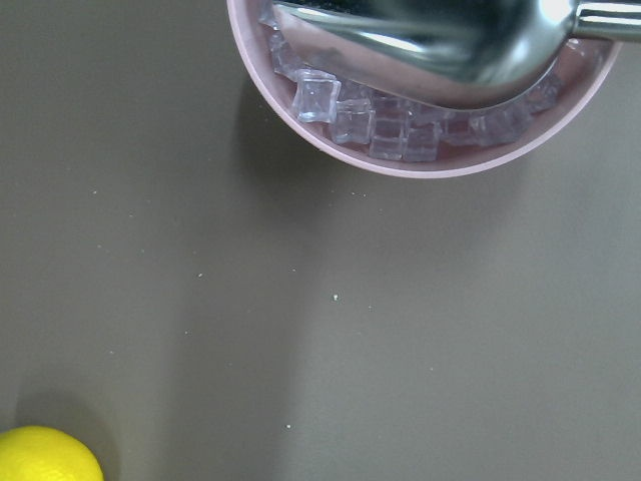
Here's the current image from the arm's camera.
Query: Estimate how far the surface at x=472, y=461 lies from the surface at x=335, y=385 in the physical scene. Roughly is fine. Use a full sentence.
Result: The straight-line distance between the surface at x=335, y=385 and the surface at x=472, y=461 is 111 millimeters.
Query: Estimate depth: the surface at x=409, y=254. Roughly is fine. Use a full sentence.
Result: Measured from the camera, the surface at x=409, y=254 is 328 millimeters away.
Query: The surface at x=114, y=453 is how far from the camera? Roughly is fine. Use a full sentence.
Result: The depth at the surface at x=114, y=453 is 344 millimeters.
Query: is the surface at x=335, y=385 further away than 100 millimeters from cam
Result: Yes.
Query: How far into the scene is the surface at x=487, y=251, counting from the camera? Roughly is fine. Use a full sentence.
Result: The surface at x=487, y=251 appears at a camera distance of 325 millimeters.
Query: Compute the depth of the surface at x=310, y=133 in camera coordinates. Roughly is fine. Use a full sentence.
Result: Along the camera's viewing axis, the surface at x=310, y=133 is 238 millimeters out.
Query: what depth is the surface at x=554, y=386 at
Roughly is fine. Use a full sentence.
Result: The z-distance from the camera to the surface at x=554, y=386 is 325 millimeters.
Query: Find the distance between the surface at x=472, y=461 and the camera. Roughly is fine. Use a full sentence.
Result: As far as I can tell, the surface at x=472, y=461 is 329 millimeters from the camera.
